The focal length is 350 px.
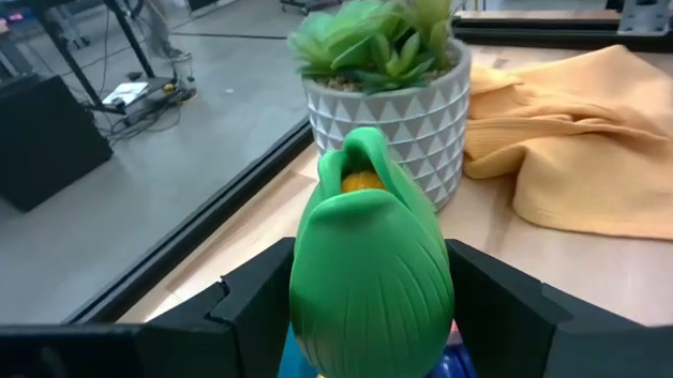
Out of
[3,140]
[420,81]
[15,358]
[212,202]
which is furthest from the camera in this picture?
[3,140]

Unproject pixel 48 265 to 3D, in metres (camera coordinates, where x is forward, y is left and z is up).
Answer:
(1.556, 1.306, -0.346)

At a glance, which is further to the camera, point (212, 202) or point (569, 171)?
point (212, 202)

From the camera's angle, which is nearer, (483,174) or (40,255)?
(483,174)

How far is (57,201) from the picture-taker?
1945 mm

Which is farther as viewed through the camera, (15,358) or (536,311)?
(536,311)

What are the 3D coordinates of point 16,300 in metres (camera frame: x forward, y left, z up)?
(1.424, 1.328, -0.463)

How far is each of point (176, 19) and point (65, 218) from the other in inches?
140.44

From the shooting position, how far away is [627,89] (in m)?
0.368

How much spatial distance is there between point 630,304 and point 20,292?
1994 millimetres

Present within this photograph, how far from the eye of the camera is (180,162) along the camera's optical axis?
79.64 inches

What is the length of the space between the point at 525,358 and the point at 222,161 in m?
2.010

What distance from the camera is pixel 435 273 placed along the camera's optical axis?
7.7 cm

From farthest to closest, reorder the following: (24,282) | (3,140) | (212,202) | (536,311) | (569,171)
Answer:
(3,140) → (24,282) → (212,202) → (569,171) → (536,311)

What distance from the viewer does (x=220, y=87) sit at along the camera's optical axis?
110.47 inches

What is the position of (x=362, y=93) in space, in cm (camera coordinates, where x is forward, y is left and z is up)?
(22.9, -1.7, 6.3)

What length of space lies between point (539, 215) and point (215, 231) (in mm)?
288

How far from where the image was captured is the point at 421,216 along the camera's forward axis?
8.1 cm

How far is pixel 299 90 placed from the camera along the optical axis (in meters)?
2.478

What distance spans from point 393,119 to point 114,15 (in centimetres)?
336.3

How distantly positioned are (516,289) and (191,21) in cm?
551.0

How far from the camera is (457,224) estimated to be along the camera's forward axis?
0.294m

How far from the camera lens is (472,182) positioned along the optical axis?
1.084 feet
